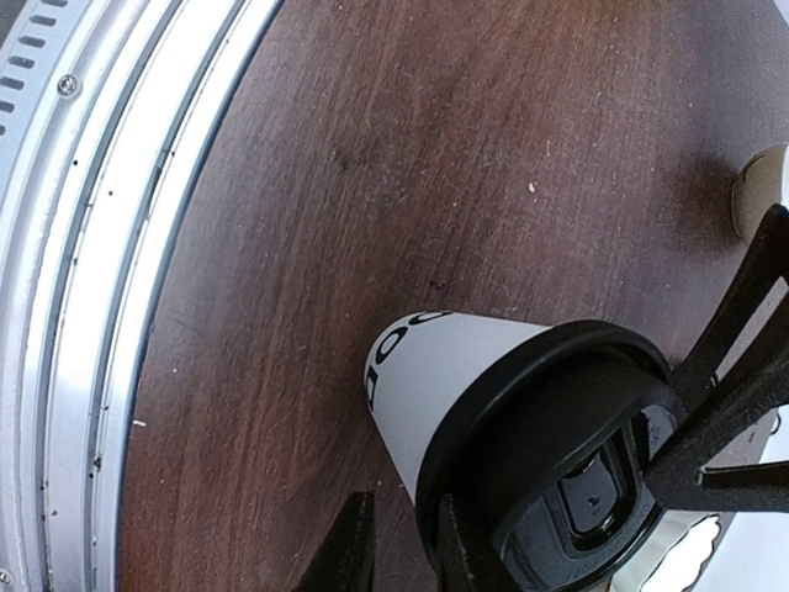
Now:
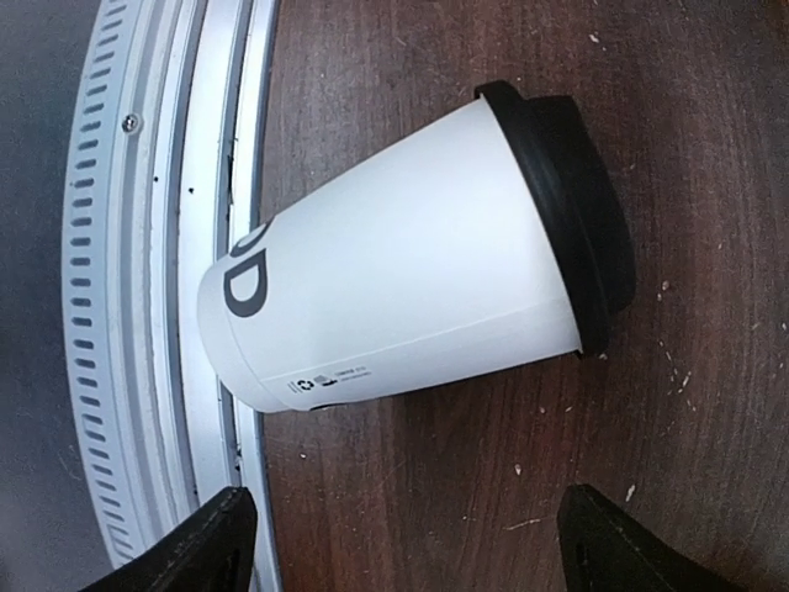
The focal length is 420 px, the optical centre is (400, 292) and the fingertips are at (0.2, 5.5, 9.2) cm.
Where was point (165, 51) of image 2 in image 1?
[135, 16]
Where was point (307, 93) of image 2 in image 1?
[262, 139]
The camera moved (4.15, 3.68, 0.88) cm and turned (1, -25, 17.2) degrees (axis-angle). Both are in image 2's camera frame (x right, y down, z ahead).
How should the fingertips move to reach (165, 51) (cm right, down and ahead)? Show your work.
Match in image 1: (135, 16)
Lens distortion: too large to triangulate
Depth by eye ≈ 17.3 cm
Right of the camera ≈ -12.5 cm
Down from the camera ≈ -12.9 cm
Offset = (right, down, depth) - fingertips = (-12.5, -12.9, 17.3) - (0.2, 5.5, 9.2) = (-12.7, -18.4, 8.1) cm
Between the fingers? no
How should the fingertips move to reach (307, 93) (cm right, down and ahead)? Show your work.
Match in image 1: (262, 139)
Lens distortion: noticeable, but triangulation still works here
Without the rotation = (262, 139) rotated by (-1, 25, -17.2) degrees = (413, 174)
Disparity in x = 413 - 307 = 106 px
Pixels from centre = 413 - 400 = 13 px
Depth = (focal length · move right - pixels from centre · move ahead) / disparity = (420 · 4.15 - 13 · 0.88) / 106 = (1743 - 11.44) / 106 = 1731.56 / 106 = 16.3 cm
Right of the camera ≈ -4.0 cm
Down from the camera ≈ -8.6 cm
Offset = (right, down, depth) - fingertips = (-4.0, -8.6, 16.3) - (0.2, 5.5, 9.2) = (-4.2, -14.1, 7.1) cm
Between the fingers? no
